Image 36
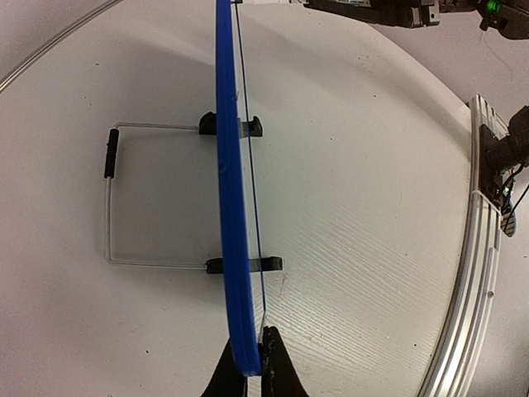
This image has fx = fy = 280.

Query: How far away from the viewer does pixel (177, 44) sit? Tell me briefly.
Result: It's roughly 36.3 cm from the lens.
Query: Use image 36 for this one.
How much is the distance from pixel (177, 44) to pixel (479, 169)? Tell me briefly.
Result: Around 57.4 cm, point to point.
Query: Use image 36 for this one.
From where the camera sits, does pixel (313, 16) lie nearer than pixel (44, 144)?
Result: Nope.
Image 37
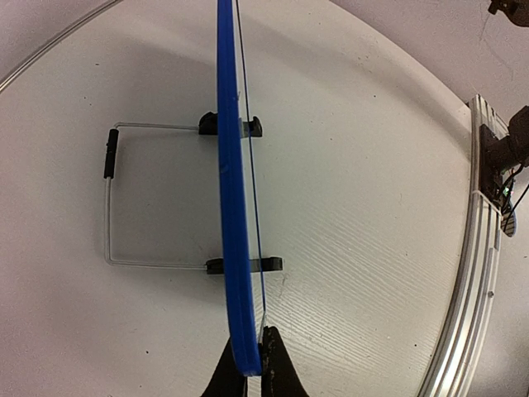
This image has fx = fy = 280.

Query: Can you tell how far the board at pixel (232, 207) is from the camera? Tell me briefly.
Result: The depth is 6.2 cm.
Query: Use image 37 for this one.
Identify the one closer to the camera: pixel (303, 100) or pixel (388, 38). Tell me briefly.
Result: It's pixel (303, 100).
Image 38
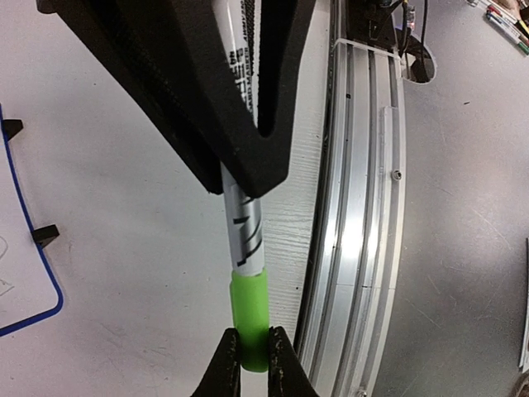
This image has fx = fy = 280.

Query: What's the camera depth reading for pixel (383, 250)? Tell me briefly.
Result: I'd say 26.6 cm.
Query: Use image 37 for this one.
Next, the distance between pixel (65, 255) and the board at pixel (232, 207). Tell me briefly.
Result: 25.9 cm or so.
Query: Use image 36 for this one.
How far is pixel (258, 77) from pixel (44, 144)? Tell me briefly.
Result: Around 29.4 cm, point to point.
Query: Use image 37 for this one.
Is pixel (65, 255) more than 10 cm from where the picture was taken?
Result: Yep.
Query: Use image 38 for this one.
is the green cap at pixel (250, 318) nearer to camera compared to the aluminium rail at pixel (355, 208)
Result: Yep.
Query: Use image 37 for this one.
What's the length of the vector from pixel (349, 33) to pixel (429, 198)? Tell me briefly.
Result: My estimate is 35.5 cm.
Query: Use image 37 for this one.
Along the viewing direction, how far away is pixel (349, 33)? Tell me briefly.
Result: 48.3 cm.
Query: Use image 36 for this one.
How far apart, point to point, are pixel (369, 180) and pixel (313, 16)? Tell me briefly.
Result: Best guess: 35.5 cm.
